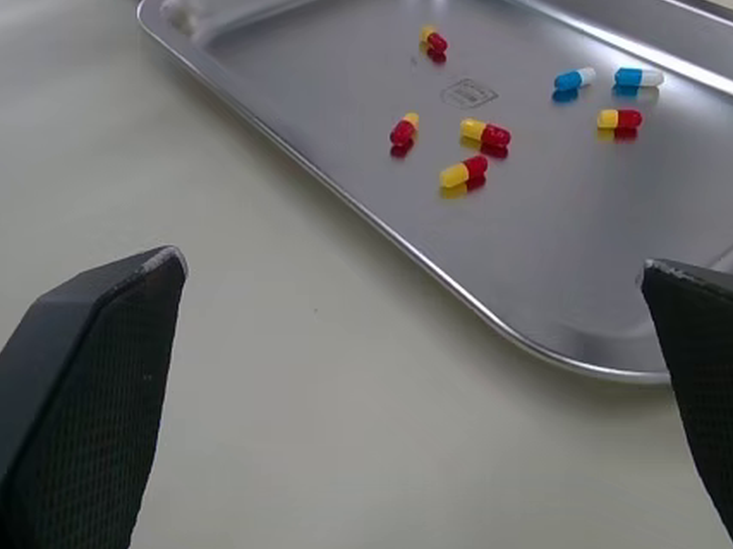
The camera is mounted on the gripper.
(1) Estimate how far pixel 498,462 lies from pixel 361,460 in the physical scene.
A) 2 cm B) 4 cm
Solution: B) 4 cm
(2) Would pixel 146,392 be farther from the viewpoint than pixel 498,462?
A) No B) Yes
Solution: A) No
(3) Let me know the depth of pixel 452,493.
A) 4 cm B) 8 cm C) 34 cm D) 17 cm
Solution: D) 17 cm
